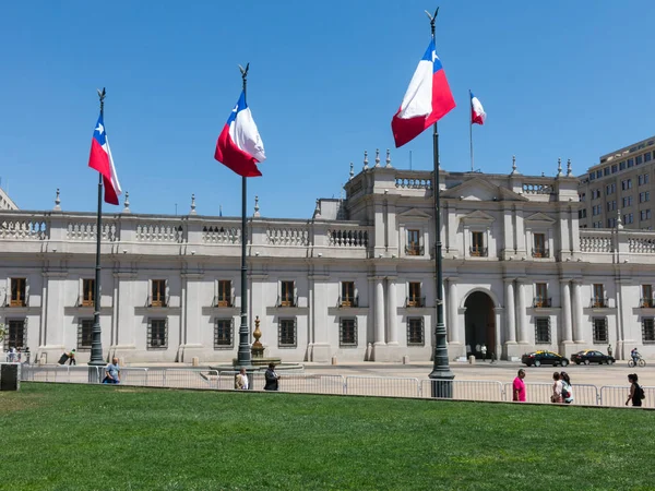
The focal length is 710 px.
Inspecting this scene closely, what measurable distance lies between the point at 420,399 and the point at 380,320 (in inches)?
1288

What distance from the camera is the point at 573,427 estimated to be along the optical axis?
16.9m

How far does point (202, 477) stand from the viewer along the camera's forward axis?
1182cm

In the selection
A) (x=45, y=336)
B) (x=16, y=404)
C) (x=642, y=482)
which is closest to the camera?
(x=642, y=482)

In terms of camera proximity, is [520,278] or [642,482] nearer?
[642,482]

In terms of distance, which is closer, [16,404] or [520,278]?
[16,404]

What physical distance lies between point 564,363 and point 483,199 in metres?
14.7

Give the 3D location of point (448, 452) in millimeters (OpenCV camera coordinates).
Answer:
(2364, 4054, 13977)

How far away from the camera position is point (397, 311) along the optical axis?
56.0 meters

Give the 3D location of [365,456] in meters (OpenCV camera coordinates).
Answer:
(0.71, 4.01, 13.54)

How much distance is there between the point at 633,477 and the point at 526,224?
4973 cm

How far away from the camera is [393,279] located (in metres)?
56.0

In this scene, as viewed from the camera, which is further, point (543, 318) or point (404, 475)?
point (543, 318)

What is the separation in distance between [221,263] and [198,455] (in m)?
40.2

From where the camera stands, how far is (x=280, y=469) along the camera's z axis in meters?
12.3

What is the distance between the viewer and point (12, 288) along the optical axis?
49.4 meters

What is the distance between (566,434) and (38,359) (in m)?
41.2

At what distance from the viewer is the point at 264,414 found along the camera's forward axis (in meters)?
19.5

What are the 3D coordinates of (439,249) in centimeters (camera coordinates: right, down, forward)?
(374, 13, 2384)

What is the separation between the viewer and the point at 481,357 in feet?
193

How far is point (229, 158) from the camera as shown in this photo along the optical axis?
30.0 m

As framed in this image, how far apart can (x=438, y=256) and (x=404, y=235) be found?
33.4 metres

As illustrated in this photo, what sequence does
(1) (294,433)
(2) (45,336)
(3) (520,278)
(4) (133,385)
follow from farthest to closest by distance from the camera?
(3) (520,278) → (2) (45,336) → (4) (133,385) → (1) (294,433)
